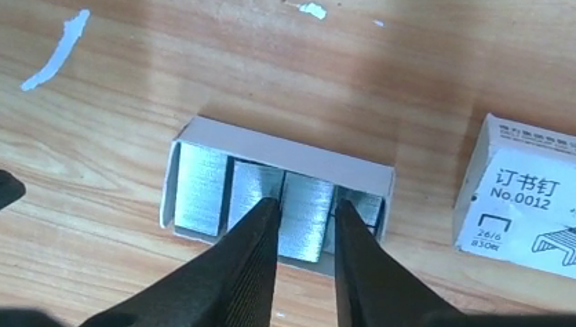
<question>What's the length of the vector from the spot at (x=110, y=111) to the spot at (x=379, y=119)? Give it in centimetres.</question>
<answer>About 7.4 cm, straight-line.</answer>
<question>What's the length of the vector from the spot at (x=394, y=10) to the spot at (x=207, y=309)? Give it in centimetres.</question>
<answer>About 8.2 cm, straight-line.</answer>
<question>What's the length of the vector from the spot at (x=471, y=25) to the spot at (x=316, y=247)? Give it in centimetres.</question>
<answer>About 6.9 cm, straight-line.</answer>
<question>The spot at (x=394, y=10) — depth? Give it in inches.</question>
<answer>The camera is 5.2 in from the spot at (x=394, y=10).</answer>
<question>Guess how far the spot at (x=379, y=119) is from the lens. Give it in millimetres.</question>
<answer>I'd say 146 mm.</answer>
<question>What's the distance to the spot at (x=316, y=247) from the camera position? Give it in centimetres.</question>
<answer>I'd estimate 15.7 cm.</answer>
